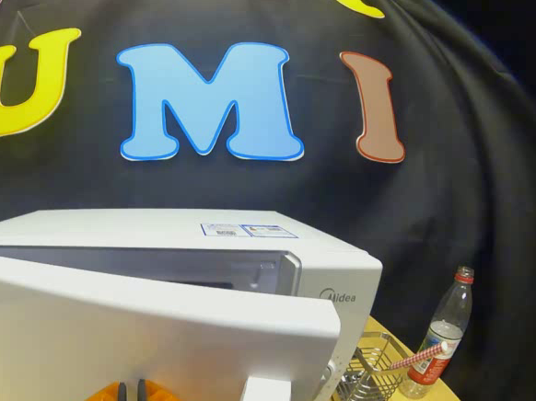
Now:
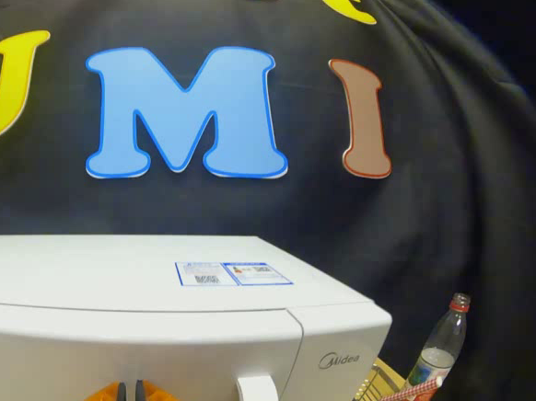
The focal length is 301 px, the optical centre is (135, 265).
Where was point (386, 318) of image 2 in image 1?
[373, 262]
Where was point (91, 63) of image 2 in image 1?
[121, 57]
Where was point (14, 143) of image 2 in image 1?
[51, 131]
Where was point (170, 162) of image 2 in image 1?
[197, 146]
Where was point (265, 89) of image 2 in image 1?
[281, 81]
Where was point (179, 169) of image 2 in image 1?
[205, 152]
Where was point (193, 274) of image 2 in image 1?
[215, 230]
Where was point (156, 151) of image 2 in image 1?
[183, 136]
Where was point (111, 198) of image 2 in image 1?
[144, 178]
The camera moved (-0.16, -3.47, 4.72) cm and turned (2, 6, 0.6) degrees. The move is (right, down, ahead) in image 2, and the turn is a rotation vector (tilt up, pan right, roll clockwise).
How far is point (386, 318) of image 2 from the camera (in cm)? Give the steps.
In image 1: (373, 262)
Lens distortion: too large to triangulate
Depth ≈ 13.0 cm
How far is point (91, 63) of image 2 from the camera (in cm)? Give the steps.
In image 1: (121, 57)
Lens distortion: too large to triangulate
Depth ≈ 43.0 cm
